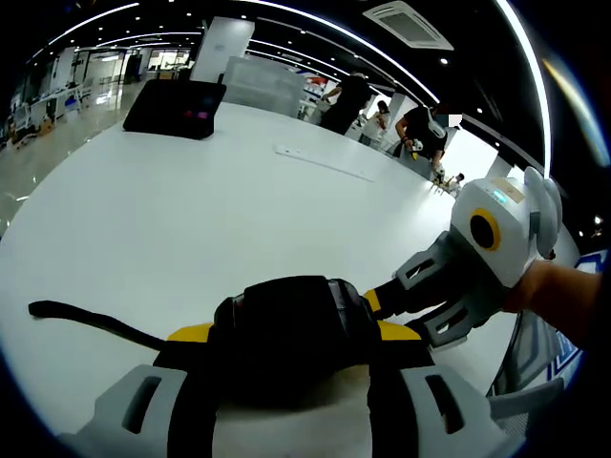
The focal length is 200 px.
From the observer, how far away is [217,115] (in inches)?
21.86

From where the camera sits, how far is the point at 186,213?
204 millimetres

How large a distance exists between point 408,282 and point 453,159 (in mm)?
6260

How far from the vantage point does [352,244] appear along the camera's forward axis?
27.8 cm

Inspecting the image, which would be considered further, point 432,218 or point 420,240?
point 432,218

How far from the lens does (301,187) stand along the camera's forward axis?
0.351 m

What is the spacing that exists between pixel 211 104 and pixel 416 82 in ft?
17.780

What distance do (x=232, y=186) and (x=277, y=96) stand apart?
912 millimetres

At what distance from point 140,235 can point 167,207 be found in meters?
0.052

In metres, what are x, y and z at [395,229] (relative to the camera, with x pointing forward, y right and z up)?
(0.375, 0.191, 0.003)

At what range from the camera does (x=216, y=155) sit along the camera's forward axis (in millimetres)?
333

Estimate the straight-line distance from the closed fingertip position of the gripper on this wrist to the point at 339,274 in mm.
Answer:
116

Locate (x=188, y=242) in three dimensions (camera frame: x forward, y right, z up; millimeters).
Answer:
(177, -111, -12)

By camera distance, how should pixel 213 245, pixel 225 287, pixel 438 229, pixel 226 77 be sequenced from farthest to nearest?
pixel 226 77 > pixel 438 229 > pixel 213 245 > pixel 225 287

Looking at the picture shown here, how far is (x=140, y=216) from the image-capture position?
172mm

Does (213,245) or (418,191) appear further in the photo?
(418,191)

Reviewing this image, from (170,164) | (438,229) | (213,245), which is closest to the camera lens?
(213,245)

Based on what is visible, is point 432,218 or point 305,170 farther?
point 432,218

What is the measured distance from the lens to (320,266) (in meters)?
0.222

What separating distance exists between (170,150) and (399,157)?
149.2 cm

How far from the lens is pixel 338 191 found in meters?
0.402

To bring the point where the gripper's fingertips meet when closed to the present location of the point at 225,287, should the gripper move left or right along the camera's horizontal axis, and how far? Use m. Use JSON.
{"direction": "left", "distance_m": 0.068}

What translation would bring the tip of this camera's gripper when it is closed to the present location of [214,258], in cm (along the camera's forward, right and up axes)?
(6.2, -8.6, 3.3)

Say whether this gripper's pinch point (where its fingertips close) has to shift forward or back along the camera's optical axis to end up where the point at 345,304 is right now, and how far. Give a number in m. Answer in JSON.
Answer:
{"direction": "back", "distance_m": 0.035}

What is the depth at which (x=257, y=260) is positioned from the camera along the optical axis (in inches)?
7.72

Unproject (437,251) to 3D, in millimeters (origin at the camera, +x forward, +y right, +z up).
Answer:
(142, 115, -17)

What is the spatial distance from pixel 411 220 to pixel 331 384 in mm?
444
